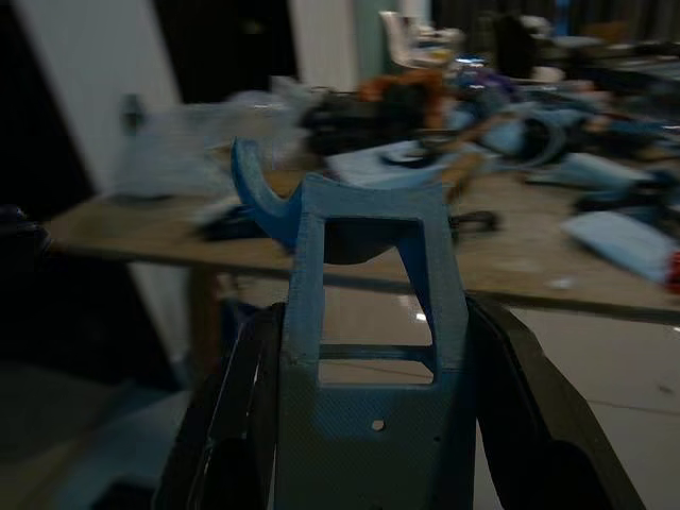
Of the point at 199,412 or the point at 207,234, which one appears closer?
the point at 199,412

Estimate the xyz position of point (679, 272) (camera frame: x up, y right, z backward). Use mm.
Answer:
(-18, 236, -299)

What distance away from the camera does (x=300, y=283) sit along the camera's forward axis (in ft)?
0.312

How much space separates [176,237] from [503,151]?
1.271 ft

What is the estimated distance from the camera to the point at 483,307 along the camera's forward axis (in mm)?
93

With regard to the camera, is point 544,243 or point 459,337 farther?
point 544,243

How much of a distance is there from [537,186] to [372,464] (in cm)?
45.1

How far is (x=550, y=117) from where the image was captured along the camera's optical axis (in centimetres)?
50.7

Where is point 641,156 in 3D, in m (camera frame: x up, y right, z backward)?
(0.105, 0.352, -0.501)

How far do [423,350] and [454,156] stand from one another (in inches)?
17.59

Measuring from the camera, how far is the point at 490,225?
375 millimetres

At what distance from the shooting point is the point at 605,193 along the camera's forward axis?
41.1cm

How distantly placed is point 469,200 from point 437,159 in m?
0.075

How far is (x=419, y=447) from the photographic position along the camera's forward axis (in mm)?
85

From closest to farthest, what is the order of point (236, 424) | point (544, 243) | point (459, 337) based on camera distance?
point (236, 424) < point (459, 337) < point (544, 243)

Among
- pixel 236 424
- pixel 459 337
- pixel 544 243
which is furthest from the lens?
pixel 544 243

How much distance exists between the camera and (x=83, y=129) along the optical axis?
2.918 feet

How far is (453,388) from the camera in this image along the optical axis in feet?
0.287

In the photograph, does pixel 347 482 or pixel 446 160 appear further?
pixel 446 160

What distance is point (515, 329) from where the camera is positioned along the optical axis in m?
0.083

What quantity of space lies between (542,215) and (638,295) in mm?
133

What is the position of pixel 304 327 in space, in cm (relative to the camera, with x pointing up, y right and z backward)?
(-1.7, -0.7, -9.0)

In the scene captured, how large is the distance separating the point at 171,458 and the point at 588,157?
48.1cm
